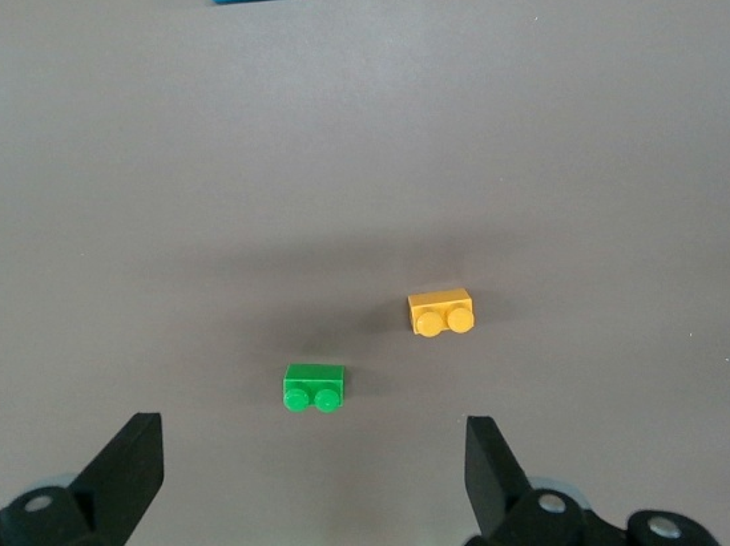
Query: To slide the yellow block at (438,312) until it touches the green brick at (310,385), which way, left or right, must the yellow block at (438,312) be pushed as seen in the image?
Result: left
Query: Which side of the green brick at (310,385), left or right as the camera sees it, would you poke so that it slides closer to the yellow block at (438,312)?
Result: left
